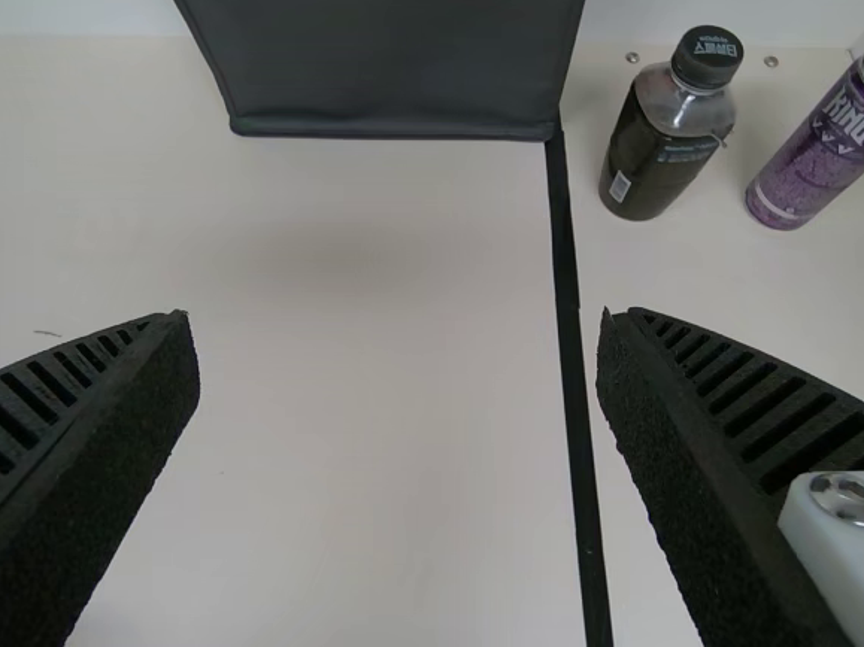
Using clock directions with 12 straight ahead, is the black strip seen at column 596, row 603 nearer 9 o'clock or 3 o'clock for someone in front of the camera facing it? 9 o'clock
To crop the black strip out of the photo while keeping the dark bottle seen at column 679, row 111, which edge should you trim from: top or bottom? bottom
